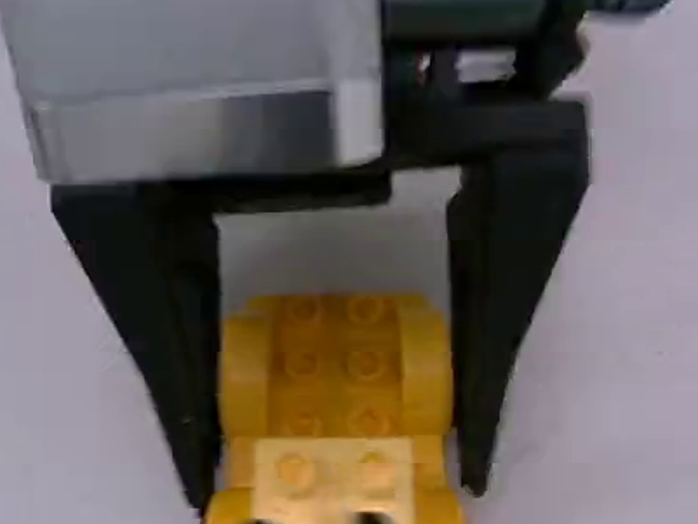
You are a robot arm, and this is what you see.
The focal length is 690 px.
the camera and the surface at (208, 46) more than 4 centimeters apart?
yes

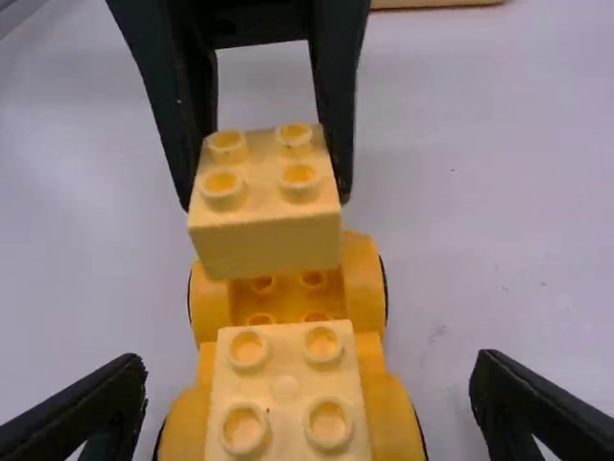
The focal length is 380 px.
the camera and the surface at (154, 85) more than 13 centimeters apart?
no

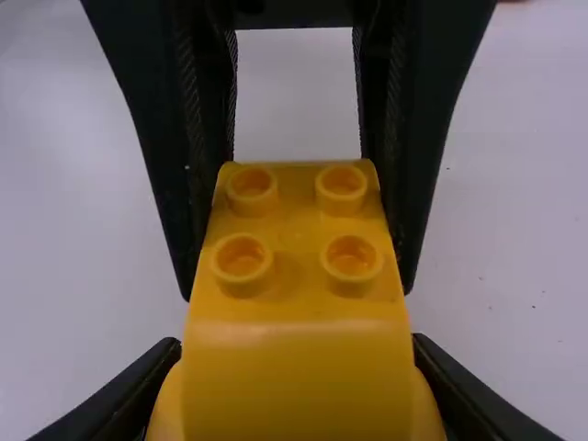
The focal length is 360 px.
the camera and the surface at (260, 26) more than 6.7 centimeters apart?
yes

